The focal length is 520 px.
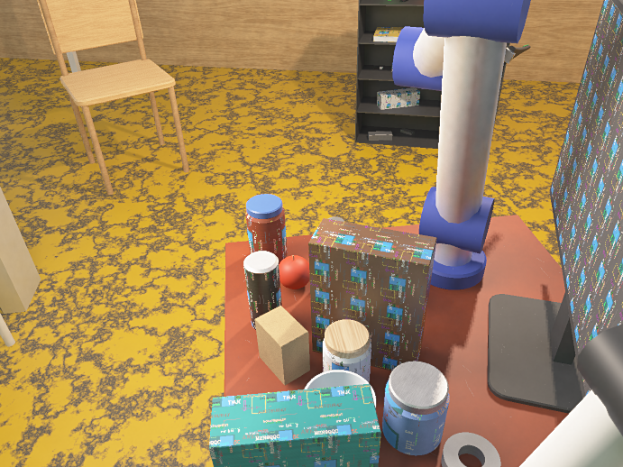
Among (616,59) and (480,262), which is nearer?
(616,59)

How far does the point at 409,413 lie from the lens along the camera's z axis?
0.616m

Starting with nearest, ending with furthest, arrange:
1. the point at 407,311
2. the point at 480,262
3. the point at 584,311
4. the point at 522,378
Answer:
the point at 584,311 → the point at 407,311 → the point at 522,378 → the point at 480,262

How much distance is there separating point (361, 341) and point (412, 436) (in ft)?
0.435

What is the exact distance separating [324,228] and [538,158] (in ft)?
7.268

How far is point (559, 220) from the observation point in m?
0.819

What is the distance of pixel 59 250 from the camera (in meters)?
2.075

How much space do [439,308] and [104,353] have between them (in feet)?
3.838

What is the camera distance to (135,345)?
1643 millimetres

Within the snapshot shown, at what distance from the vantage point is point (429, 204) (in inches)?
34.35

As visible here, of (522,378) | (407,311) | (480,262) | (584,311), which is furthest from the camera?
(480,262)

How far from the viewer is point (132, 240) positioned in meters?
2.118

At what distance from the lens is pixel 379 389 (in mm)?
747

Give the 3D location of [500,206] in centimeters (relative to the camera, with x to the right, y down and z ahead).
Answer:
(81.2, -11.4, 224.7)

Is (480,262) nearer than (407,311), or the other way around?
(407,311)

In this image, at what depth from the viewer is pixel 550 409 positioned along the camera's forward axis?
2.330 feet

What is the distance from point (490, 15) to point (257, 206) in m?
0.500

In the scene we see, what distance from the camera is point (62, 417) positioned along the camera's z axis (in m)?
1.428

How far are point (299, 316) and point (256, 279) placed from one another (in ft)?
0.453

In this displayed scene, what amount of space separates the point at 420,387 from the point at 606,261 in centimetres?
25.0

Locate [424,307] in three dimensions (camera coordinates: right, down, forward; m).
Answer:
(0.149, 0.099, 0.689)

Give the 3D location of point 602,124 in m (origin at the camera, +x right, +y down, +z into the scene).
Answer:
(0.364, -0.136, 0.660)

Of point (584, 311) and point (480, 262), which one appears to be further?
point (480, 262)
